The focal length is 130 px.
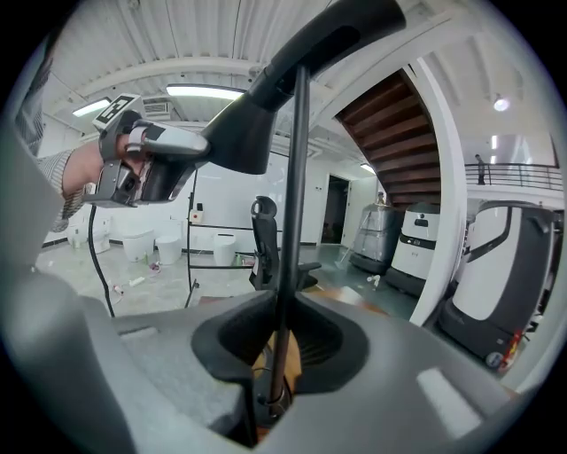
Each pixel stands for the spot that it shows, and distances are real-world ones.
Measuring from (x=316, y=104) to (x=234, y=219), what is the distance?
7.174 feet

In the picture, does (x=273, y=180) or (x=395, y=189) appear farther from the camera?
(x=395, y=189)

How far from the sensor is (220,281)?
169.0 centimetres

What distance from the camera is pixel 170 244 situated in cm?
176.2

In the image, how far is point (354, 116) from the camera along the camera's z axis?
1583 mm

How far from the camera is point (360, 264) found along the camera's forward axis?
6.379 feet

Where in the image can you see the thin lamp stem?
[292, 223]

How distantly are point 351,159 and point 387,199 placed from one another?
4.323ft

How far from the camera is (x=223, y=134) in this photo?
13.8 cm

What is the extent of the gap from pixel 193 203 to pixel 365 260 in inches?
94.53

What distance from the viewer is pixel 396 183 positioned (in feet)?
6.953

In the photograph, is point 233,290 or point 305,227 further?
point 305,227

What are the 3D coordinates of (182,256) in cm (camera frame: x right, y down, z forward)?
(-203.7, 59.7, 222.7)

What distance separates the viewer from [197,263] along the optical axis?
207.0 centimetres

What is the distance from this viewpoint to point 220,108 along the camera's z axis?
1881 mm

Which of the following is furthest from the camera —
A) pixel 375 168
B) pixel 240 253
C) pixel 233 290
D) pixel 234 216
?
pixel 240 253

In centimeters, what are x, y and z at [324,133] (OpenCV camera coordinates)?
(77.7, -187.0, 231.0)

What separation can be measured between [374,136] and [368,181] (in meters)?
1.682
